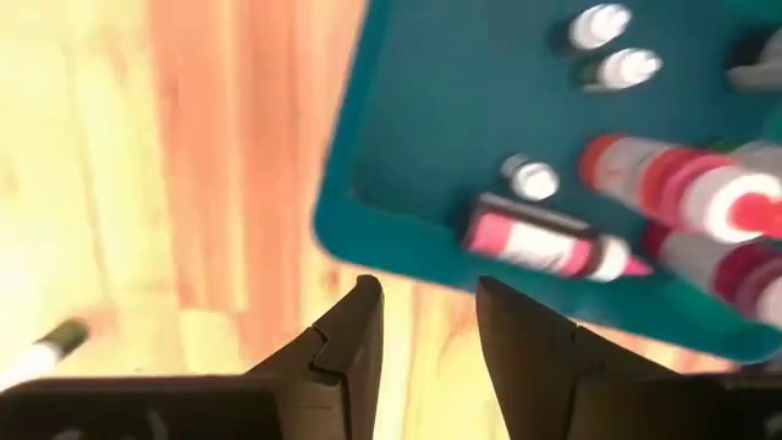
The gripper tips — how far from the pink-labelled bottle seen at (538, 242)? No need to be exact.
13 centimeters.
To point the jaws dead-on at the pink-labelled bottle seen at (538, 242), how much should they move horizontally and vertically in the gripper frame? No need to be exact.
7 centimeters right / 3 centimeters down.
